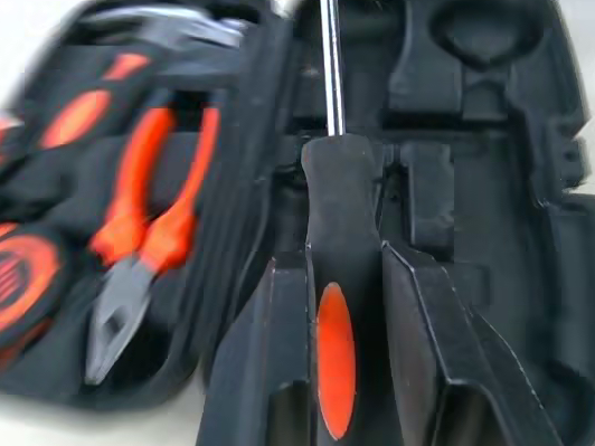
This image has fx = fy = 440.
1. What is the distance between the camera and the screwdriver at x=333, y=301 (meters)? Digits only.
0.092
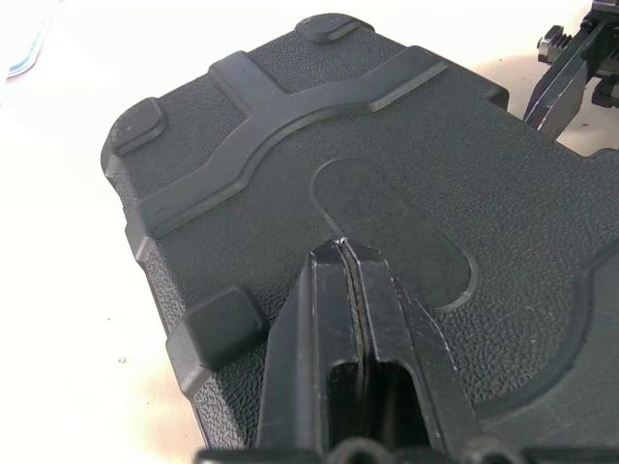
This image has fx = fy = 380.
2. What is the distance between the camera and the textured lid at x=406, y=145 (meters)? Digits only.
0.127
